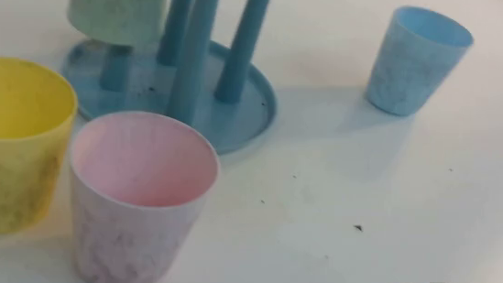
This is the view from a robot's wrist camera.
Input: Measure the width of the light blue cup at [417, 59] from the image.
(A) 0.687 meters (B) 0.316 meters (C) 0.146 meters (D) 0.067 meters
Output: (D) 0.067 meters
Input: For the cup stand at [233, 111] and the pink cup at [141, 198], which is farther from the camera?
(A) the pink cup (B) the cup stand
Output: (B) the cup stand
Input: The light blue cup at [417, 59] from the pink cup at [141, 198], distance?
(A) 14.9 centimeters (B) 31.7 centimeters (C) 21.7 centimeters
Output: (B) 31.7 centimeters
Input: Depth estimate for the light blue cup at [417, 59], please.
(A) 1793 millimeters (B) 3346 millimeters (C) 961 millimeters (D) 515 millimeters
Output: (D) 515 millimeters
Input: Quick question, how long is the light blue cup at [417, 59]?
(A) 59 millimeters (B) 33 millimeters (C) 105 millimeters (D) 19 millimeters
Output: (C) 105 millimeters
